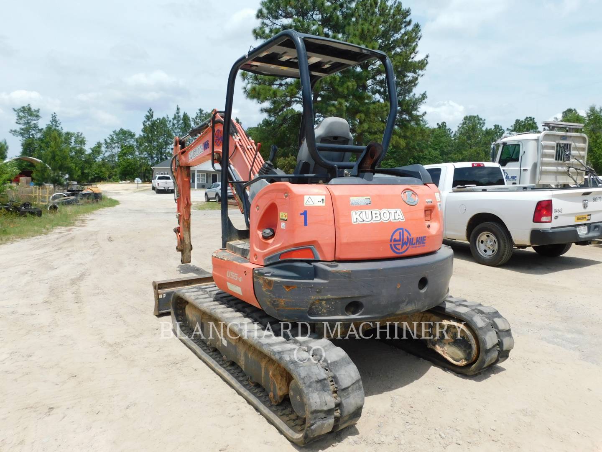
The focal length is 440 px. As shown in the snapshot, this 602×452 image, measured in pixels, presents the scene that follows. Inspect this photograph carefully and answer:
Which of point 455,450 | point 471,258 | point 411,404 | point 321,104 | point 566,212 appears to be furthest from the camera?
point 321,104

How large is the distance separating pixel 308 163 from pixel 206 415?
223 centimetres

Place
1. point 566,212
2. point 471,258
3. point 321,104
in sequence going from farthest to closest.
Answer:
point 321,104
point 471,258
point 566,212

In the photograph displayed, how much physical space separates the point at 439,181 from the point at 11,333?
8.34 meters

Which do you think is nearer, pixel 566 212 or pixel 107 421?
pixel 107 421

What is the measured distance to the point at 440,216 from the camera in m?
3.88

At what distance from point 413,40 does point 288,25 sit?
6.35 m

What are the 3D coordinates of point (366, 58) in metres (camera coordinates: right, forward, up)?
(0.69, 4.59, 1.74)

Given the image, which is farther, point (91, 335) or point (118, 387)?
point (91, 335)

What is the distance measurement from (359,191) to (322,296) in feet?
2.79

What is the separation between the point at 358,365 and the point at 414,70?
20.4m

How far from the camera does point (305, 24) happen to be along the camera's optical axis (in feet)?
65.9

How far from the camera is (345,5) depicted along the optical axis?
21438 mm

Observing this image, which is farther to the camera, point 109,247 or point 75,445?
point 109,247

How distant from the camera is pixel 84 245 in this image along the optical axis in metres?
11.0

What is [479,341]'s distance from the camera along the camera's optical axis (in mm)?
3812

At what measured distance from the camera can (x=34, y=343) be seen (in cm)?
471

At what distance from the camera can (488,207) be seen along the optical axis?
27.4 ft

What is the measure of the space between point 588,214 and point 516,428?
6.23 m

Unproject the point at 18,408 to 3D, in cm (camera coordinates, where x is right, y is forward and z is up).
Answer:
(-220, 343, -142)

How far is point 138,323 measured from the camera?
17.5ft

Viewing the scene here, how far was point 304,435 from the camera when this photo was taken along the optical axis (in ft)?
9.38

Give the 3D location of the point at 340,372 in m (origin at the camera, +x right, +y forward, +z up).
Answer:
(0.27, 3.01, -1.00)
